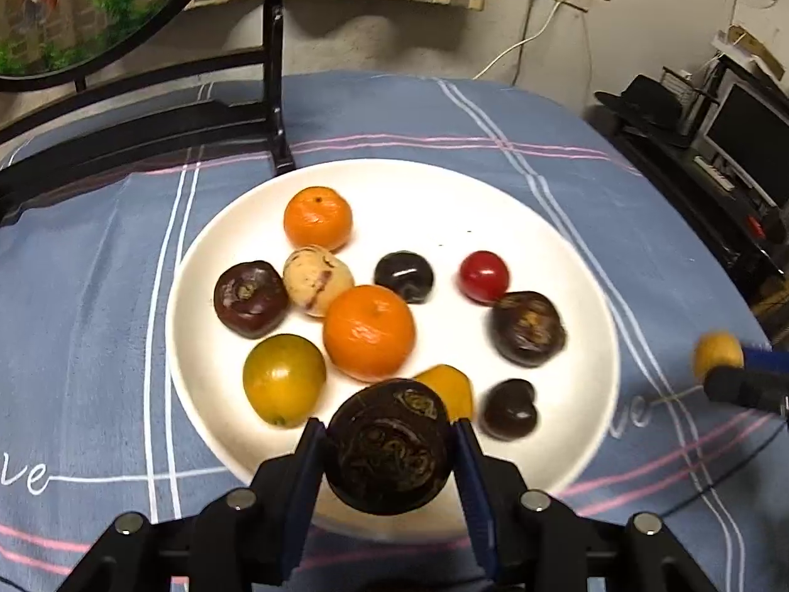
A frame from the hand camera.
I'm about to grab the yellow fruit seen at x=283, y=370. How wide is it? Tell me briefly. Looks like 3.5 centimetres.
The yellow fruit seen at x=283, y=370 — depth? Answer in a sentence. I'd say 15.8 centimetres.
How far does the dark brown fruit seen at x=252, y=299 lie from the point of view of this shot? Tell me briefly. 19.5 centimetres or so.
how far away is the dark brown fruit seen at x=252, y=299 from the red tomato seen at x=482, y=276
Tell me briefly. Estimated: 13.2 centimetres.
